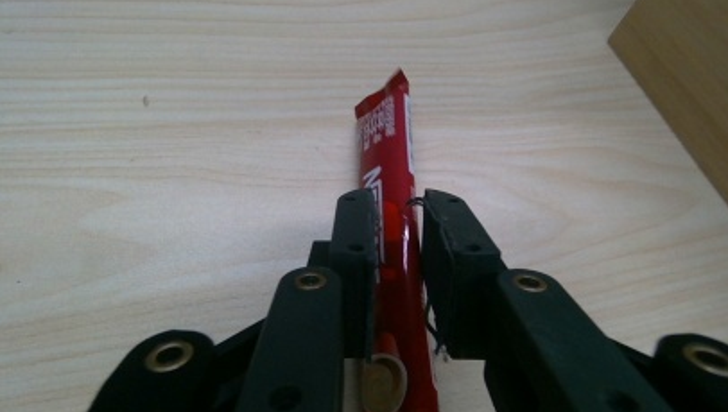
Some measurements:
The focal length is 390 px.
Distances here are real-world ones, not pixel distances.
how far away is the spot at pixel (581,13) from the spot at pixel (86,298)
10.4 inches.
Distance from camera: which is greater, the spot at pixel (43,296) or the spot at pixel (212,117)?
The spot at pixel (212,117).
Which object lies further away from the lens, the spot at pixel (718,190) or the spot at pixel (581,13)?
The spot at pixel (581,13).
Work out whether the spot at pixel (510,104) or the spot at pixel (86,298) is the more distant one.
The spot at pixel (510,104).
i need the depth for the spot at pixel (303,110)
6.2 inches.
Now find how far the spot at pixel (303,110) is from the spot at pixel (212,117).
1.4 inches.
